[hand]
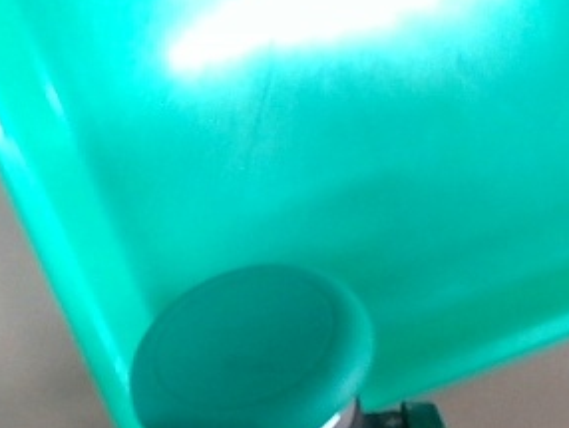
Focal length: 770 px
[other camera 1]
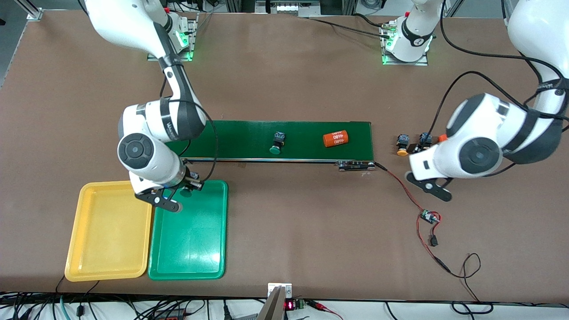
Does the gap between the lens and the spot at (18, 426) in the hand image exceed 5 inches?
yes
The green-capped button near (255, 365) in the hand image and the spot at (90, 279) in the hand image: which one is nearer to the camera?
That's the green-capped button near (255, 365) in the hand image.
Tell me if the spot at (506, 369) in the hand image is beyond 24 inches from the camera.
no
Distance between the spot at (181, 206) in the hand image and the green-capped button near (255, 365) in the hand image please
Straight line: 7.1 inches.
